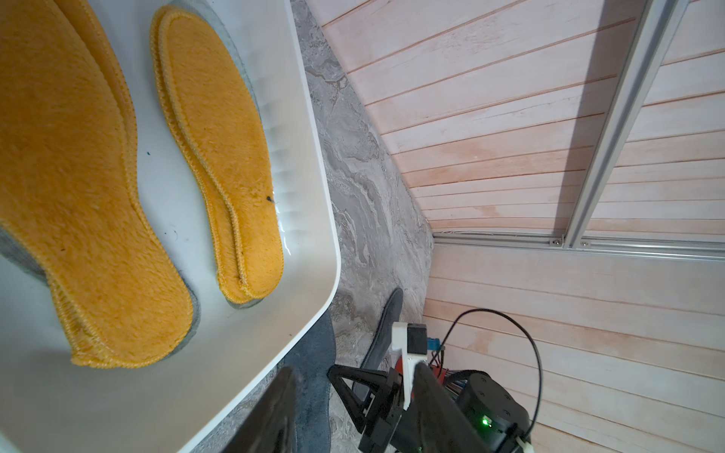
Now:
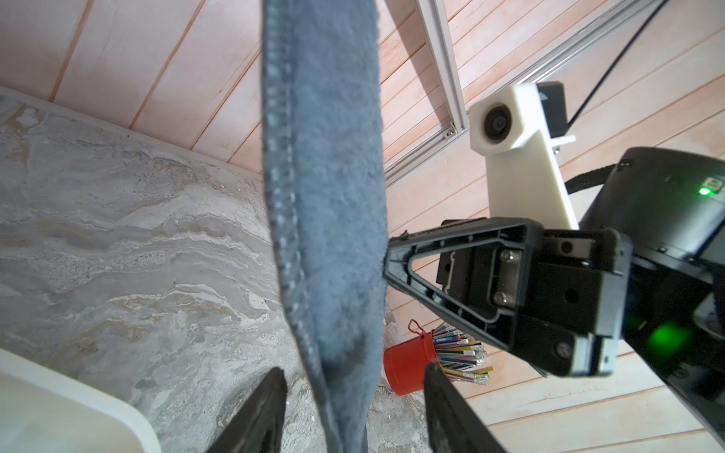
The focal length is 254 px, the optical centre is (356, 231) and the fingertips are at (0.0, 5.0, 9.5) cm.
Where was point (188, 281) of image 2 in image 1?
[349, 214]
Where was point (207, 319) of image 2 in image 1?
[346, 241]
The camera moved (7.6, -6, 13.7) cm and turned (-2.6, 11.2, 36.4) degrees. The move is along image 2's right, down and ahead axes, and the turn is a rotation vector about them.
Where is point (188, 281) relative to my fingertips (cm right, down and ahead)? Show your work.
Same point in image 1: (349, 214)
Lens distortion: small
Without the rotation = (349, 214) rotated by (2.6, -11.2, -36.4) degrees = (289, 226)
Shift in x = 289 − 188 = 101 px
Pixels from centre = 289 − 356 = -67 px
Depth = (focal length × move right − pixels from centre × move ahead) ÷ shift = (254 × 7.6 − (-67) × 13.7) ÷ 101 = (1930.4 − (-917.9)) ÷ 101 = 2848.3 ÷ 101 = 28.2 cm
Right of the camera ≈ -18.6 cm
Down from the camera ≈ 5.2 cm
Offset = (right, down, depth) − fingertips = (-18.6, 5.2, 28.2) − (0.0, 5.0, 9.5) = (-18.6, 0.2, 18.7) cm
Between the fingers? no
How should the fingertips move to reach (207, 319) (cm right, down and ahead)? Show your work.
Same point in image 1: (346, 241)
Lens distortion: small
Without the rotation = (346, 241) rotated by (2.6, -11.2, -36.4) degrees = (303, 250)
Shift in x = 303 − 207 = 96 px
Pixels from centre = 303 − 356 = -53 px
Depth = (focal length × move right − pixels from centre × move ahead) ÷ shift = (254 × 7.6 − (-53) × 13.7) ÷ 96 = (1930.4 − (-726.1)) ÷ 96 = 2656.5 ÷ 96 = 27.7 cm
Right of the camera ≈ -16.2 cm
Down from the camera ≈ 9.0 cm
Offset = (right, down, depth) − fingertips = (-16.2, 9.0, 27.7) − (0.0, 5.0, 9.5) = (-16.2, 4.0, 18.2) cm
Between the fingers? no
